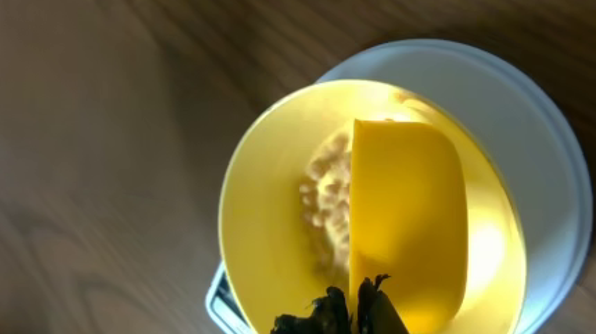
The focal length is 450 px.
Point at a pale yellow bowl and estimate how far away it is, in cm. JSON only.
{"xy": [277, 280], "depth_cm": 20.0}
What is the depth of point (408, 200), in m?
0.119
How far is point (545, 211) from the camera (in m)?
0.172
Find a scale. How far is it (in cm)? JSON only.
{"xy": [447, 71], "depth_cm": 18.3}
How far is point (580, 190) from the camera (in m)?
0.177
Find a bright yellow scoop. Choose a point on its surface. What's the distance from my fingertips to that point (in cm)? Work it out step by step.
Where the fingertips would meet: at (338, 333), depth: about 9.5 cm
Bright yellow scoop: at (406, 182), depth: about 12.1 cm
Ahead = object depth - fingertip depth = 12.1 - 9.5 = 2.6 cm
Right of the fingertips: about 1.8 cm
Down from the fingertips: about -3.1 cm
Distance = sqrt(ahead^2 + right^2 + down^2) = sqrt(2.6^2 + 1.8^2 + (-3.1)^2) = 4.4 cm
